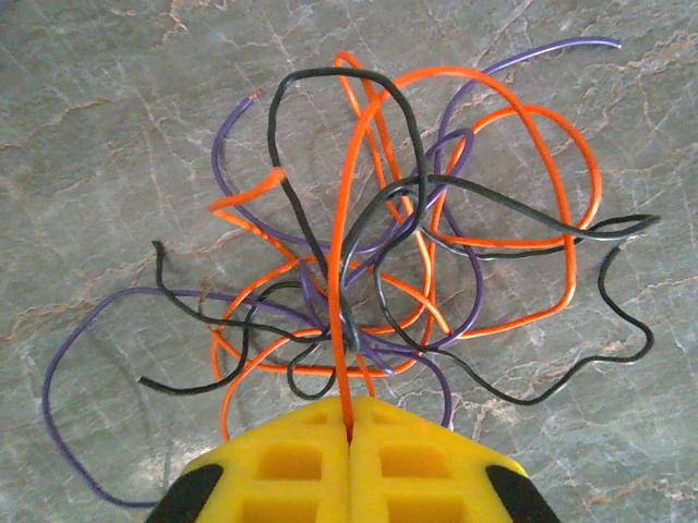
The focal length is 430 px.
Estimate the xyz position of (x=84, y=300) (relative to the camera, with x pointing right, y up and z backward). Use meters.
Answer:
(-0.088, -0.014, -0.138)

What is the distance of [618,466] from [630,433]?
0.012 metres

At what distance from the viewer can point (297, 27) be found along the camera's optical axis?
0.127m

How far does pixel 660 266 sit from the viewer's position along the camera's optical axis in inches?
5.16

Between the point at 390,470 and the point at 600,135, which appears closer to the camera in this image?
the point at 390,470

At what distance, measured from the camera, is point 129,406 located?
5.57 inches

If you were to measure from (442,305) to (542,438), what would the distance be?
0.056 m

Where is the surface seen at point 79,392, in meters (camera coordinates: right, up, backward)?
(-0.092, -0.045, -0.141)

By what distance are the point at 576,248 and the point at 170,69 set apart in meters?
0.137

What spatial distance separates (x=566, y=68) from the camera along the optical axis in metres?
0.126

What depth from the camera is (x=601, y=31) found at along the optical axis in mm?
125

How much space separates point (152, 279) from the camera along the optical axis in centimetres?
13.7

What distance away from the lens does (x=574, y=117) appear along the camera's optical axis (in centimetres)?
12.7

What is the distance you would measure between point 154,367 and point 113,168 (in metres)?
0.065

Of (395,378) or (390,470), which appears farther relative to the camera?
(395,378)

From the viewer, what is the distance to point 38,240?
0.136 meters

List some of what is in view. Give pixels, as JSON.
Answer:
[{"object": "cables", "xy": [414, 251]}]
